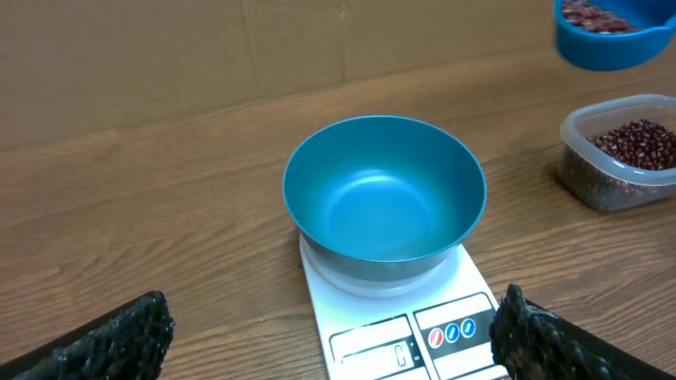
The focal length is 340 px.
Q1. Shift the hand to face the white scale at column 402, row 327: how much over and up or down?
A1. Correction is 53 millimetres to the right and 153 millimetres down.

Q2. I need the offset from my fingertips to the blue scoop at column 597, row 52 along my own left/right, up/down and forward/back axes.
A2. 199 millimetres to the right, 53 millimetres up and 212 millimetres forward.

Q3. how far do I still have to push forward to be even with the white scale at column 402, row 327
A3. 133 millimetres forward.

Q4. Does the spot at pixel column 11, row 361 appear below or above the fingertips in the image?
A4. In the image, the spot at pixel column 11, row 361 is below the fingertips.

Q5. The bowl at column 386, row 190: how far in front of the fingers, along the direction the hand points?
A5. Approx. 254 millimetres.

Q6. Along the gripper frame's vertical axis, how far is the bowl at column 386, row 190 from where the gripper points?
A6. The up/down move of the end effector in its own frame that lines it up with the bowl at column 386, row 190 is 86 millimetres down.

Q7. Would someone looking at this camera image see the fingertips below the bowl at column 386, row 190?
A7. Yes.

